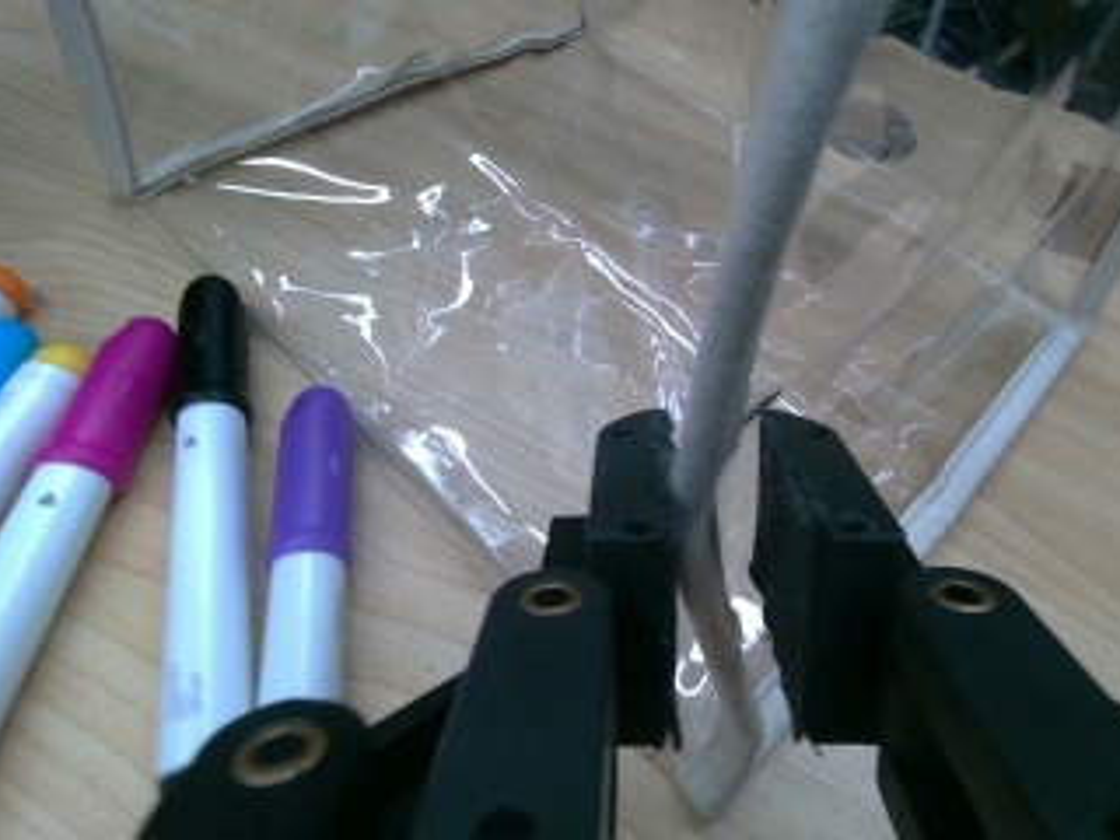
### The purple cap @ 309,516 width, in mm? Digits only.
15

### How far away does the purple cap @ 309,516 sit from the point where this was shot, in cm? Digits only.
15.8

